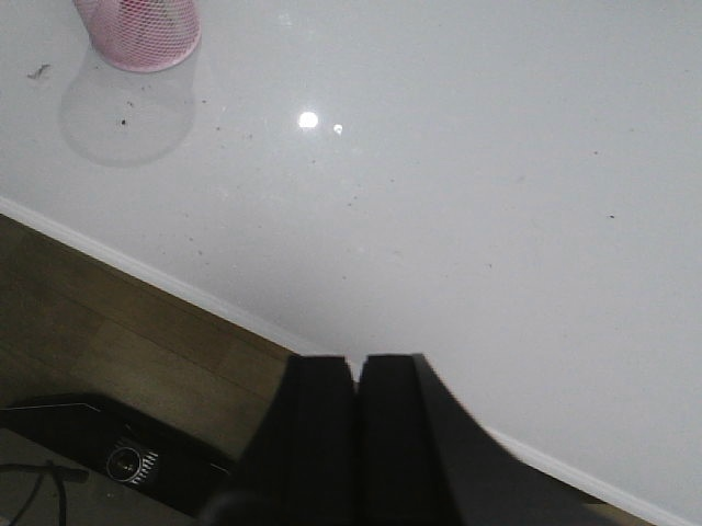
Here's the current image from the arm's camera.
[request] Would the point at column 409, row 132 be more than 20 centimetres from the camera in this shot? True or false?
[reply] True.
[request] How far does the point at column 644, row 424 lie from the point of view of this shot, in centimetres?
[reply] Looks like 34.0 centimetres.
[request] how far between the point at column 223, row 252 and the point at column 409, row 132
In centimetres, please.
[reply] I'd say 16.2 centimetres.
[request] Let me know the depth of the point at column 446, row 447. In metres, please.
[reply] The camera is 0.083 metres from the point at column 446, row 447.
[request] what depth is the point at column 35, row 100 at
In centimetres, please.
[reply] The point at column 35, row 100 sits about 38.3 centimetres away.
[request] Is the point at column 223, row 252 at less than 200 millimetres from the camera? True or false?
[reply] False.
